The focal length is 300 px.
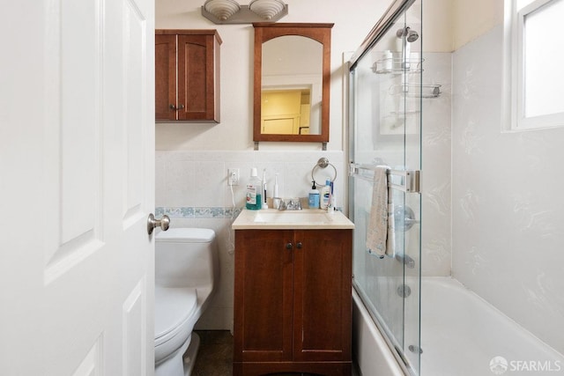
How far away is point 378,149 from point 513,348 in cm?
114

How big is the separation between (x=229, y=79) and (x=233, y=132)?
1.17 feet

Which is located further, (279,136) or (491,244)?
(279,136)

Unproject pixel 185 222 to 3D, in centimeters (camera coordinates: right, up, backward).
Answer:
(-66, -23, -206)

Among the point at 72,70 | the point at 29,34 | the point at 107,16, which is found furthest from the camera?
the point at 107,16

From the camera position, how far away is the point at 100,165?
578 mm

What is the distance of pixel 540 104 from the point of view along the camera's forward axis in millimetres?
1442

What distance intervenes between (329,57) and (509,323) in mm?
1805

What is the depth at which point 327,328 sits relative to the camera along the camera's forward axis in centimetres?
157

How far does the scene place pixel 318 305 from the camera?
5.14ft

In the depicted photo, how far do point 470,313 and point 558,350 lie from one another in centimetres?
49

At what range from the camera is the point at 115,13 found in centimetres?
65

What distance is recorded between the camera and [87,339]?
524 mm

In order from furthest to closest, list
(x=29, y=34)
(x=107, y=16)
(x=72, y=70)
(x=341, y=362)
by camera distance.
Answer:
(x=341, y=362)
(x=107, y=16)
(x=72, y=70)
(x=29, y=34)

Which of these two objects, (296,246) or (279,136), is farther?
(279,136)

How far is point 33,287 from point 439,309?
79.7 inches

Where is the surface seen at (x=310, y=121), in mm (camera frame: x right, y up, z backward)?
(191, 441, -2027)

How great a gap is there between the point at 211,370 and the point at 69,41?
178cm

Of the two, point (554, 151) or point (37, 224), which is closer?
point (37, 224)

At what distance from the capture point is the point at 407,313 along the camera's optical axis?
3.74 feet

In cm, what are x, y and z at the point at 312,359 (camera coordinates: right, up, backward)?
(16, -89, -157)

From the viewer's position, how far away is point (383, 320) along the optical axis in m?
1.37

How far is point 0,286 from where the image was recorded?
12.7 inches
